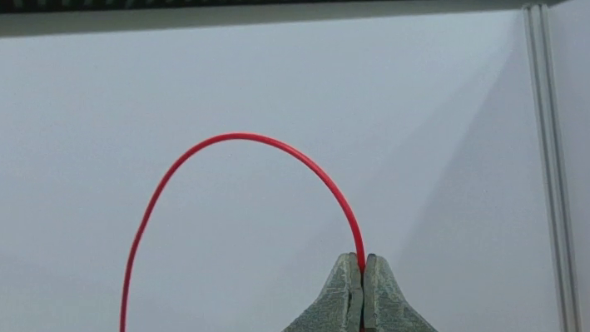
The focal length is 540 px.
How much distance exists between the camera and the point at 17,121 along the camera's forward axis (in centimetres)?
71.1

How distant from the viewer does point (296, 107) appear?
82.0 cm

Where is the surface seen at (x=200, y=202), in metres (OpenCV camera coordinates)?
(-0.122, 0.050, 0.737)

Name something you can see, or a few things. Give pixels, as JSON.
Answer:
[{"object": "thin red cable", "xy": [240, 136]}]

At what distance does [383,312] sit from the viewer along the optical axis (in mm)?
99

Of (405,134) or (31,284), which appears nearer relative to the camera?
(31,284)

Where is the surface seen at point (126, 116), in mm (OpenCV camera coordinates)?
(-217, -63, 748)

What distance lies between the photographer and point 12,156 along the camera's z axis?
0.71 metres

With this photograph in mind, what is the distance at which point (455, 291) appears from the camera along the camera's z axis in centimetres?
89.3

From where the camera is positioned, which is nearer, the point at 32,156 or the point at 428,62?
the point at 32,156

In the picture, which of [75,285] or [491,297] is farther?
[491,297]

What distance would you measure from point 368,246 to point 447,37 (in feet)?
1.27

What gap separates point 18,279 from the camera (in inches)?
27.37

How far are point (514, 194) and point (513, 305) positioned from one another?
8.15 inches

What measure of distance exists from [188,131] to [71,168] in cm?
15.2

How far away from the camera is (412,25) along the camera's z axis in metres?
0.90

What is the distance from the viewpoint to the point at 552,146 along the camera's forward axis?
977mm

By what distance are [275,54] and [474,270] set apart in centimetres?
49.6
